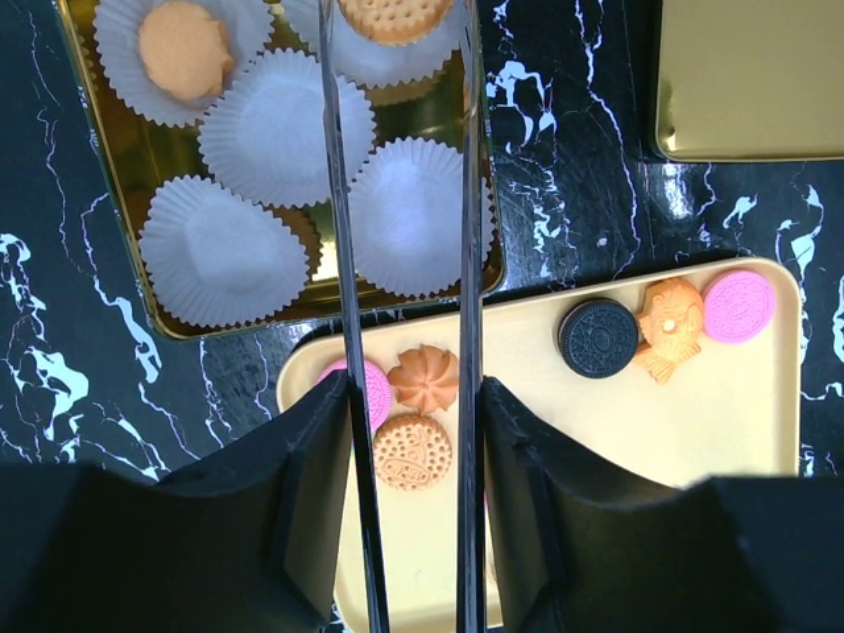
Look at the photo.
### Which has fewer pixel columns between it and the image's left edge: the round dotted cookie at x=412, y=447 or the orange fish-shaped cookie at x=673, y=315?
The round dotted cookie.

### If x-coordinates increased from the right edge toward the left edge, would the round dotted cookie at x=412, y=447 have a higher x-coordinate than the orange fish-shaped cookie at x=673, y=315?
Yes.

### Suppose the robot wants the yellow tray at x=725, y=418 to leave its view as fast as possible. Should it rotate the camera right or left?
Left.

